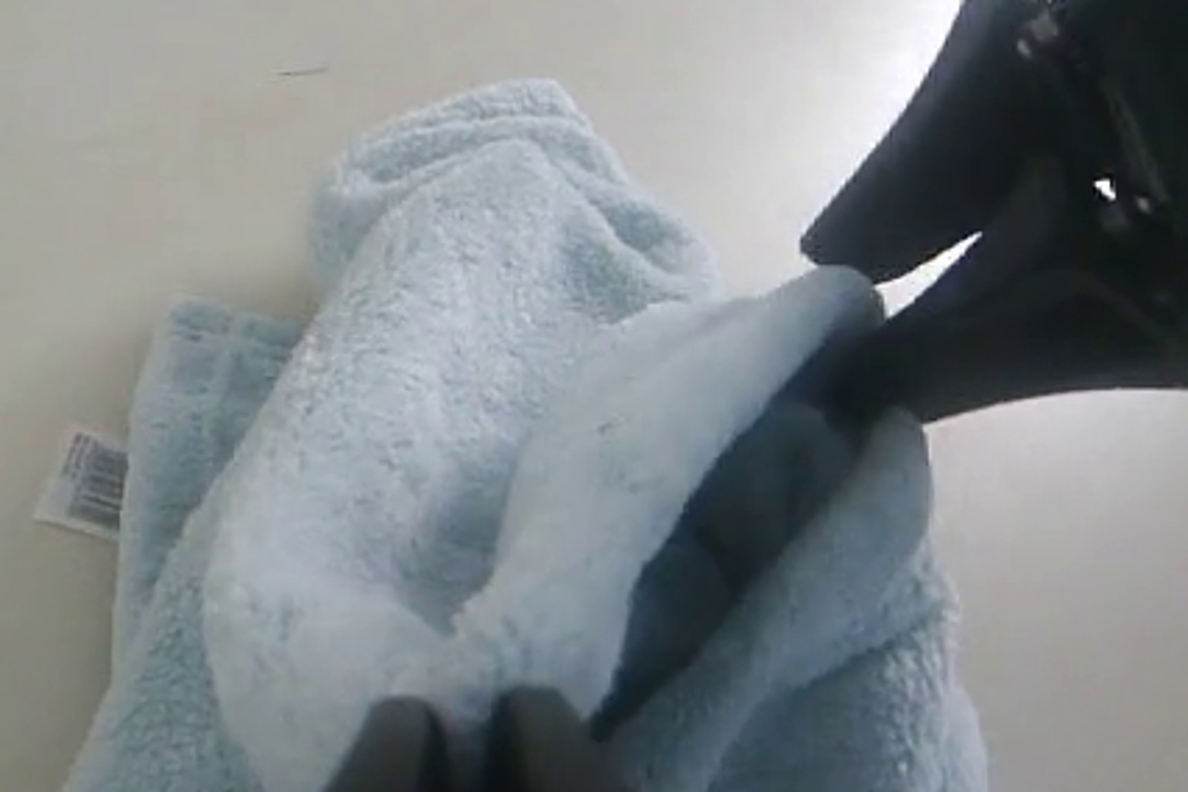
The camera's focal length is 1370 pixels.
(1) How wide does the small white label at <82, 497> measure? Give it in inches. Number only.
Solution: 0.6
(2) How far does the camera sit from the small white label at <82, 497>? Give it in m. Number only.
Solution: 0.331
